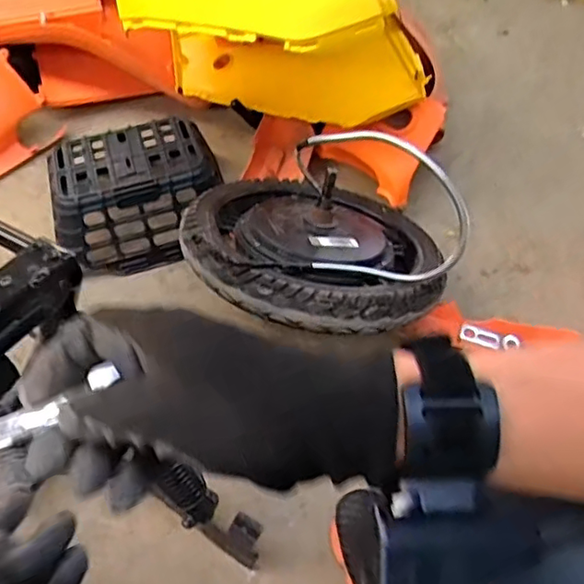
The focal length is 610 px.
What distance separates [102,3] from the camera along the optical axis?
1.217m

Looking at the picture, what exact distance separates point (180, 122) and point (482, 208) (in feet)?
1.866

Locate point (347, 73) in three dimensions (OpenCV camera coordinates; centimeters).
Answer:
(10.4, -40.7, 112.7)

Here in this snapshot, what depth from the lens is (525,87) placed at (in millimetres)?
1279

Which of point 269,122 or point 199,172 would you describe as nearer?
point 199,172

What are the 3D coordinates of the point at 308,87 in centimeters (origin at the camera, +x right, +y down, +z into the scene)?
(3.1, -39.4, 116.6)

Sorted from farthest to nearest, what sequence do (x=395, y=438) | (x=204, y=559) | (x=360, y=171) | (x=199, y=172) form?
(x=360, y=171), (x=199, y=172), (x=204, y=559), (x=395, y=438)

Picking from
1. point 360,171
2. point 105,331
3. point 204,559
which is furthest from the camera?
point 360,171

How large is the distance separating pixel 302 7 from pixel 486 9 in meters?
0.787

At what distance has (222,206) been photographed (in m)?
0.944

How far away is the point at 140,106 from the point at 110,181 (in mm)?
366

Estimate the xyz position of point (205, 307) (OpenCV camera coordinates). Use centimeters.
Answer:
(-14.8, 2.6, 103.9)

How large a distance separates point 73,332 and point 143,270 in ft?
2.532

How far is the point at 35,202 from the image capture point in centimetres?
110.5

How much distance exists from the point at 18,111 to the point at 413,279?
34.45 inches

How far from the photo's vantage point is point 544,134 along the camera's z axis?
4.145 feet

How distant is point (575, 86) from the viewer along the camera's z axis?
131.8cm

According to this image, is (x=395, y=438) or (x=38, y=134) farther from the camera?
(x=38, y=134)

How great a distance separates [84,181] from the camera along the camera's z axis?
3.280 ft

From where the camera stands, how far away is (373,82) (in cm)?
108.5

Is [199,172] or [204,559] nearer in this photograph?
[204,559]

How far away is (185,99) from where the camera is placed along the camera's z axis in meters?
1.201

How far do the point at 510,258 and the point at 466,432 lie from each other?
2.905 feet
